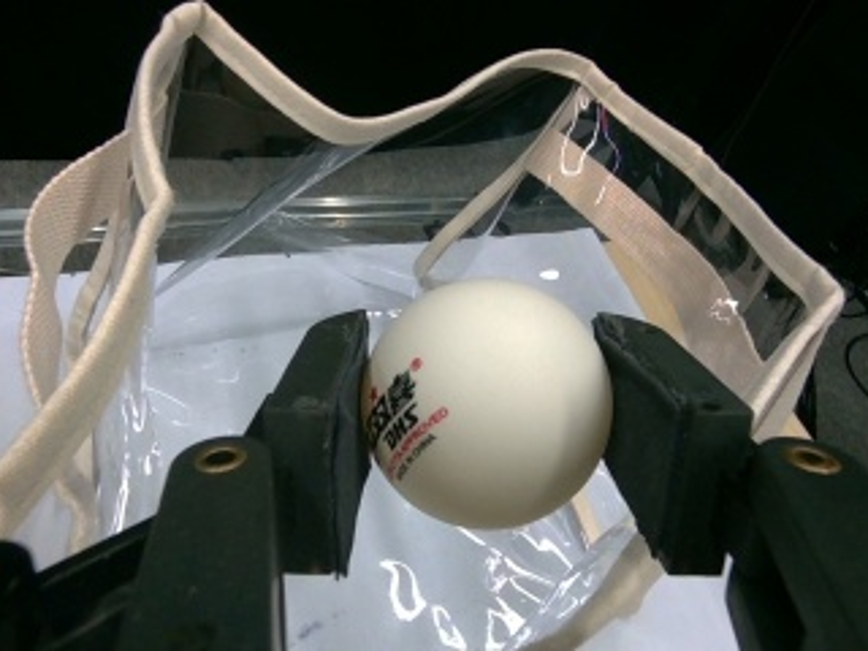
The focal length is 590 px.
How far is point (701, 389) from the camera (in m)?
0.075
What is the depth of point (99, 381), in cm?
10.0
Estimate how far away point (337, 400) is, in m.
0.075
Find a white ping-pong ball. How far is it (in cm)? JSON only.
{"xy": [486, 375], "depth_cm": 8.2}
